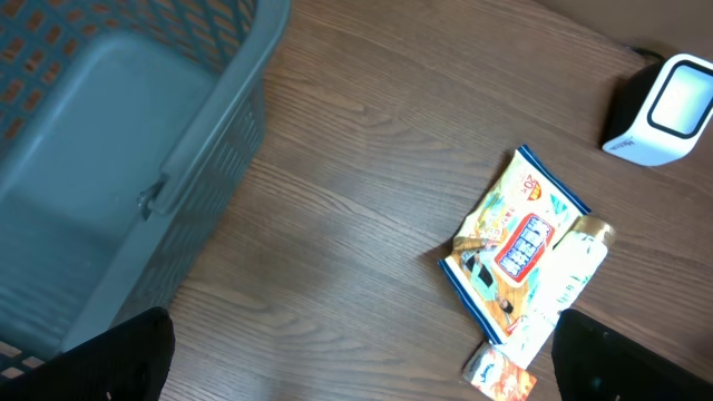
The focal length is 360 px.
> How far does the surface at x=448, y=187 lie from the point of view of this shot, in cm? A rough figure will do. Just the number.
48
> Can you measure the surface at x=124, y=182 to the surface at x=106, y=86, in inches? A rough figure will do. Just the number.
5
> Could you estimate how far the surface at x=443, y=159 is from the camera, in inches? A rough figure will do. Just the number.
19
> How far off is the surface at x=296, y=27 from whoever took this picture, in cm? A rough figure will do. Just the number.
48
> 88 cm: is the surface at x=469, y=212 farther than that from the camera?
no
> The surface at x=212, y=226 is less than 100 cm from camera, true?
yes
